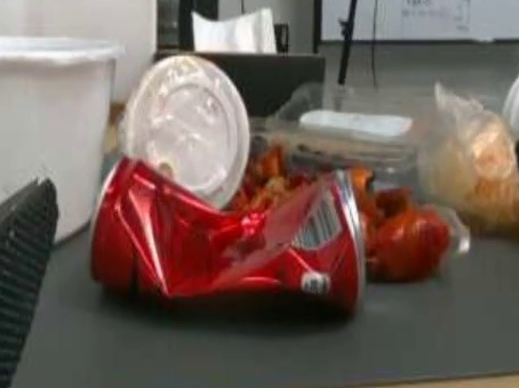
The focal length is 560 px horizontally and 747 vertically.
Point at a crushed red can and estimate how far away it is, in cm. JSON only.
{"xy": [166, 245], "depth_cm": 27.2}
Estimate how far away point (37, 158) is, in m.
0.307
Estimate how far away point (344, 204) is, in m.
0.259
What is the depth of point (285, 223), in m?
0.281
